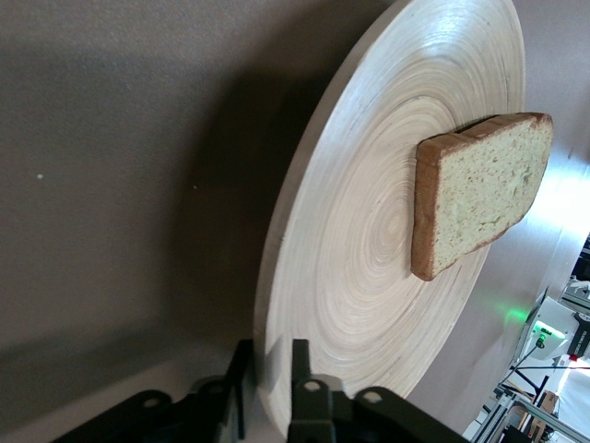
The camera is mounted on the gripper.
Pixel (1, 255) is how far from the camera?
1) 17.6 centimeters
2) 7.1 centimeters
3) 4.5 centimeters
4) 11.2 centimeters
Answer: 4
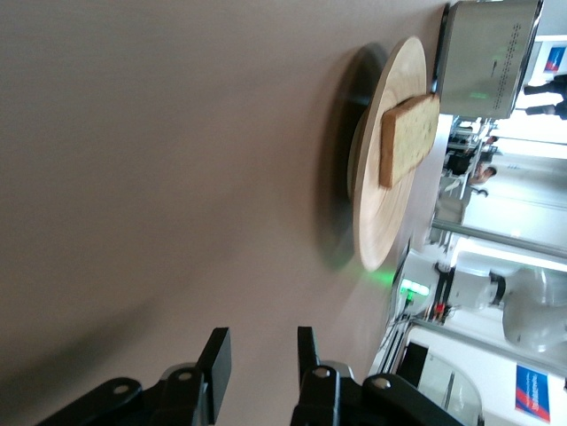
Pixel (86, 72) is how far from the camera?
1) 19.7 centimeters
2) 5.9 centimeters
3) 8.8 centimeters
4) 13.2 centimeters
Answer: 4
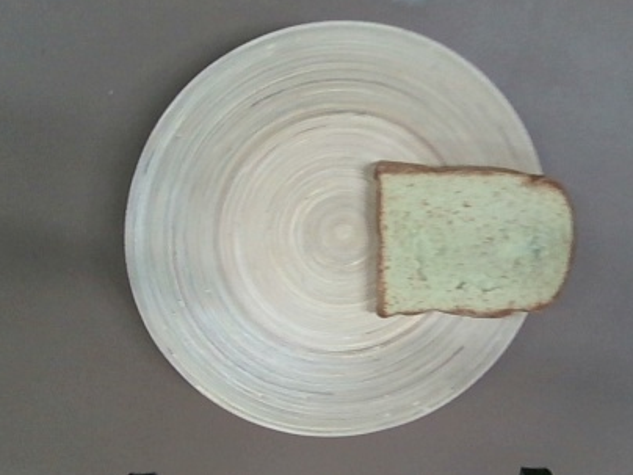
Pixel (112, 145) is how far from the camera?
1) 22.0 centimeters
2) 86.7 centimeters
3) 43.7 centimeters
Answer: 3
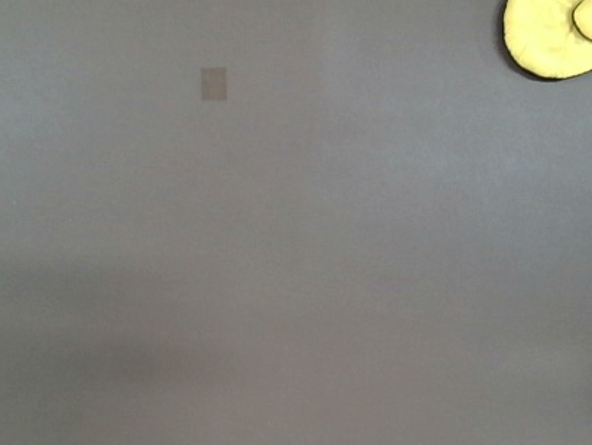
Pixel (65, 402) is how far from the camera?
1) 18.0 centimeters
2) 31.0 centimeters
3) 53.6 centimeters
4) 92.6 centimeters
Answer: 3
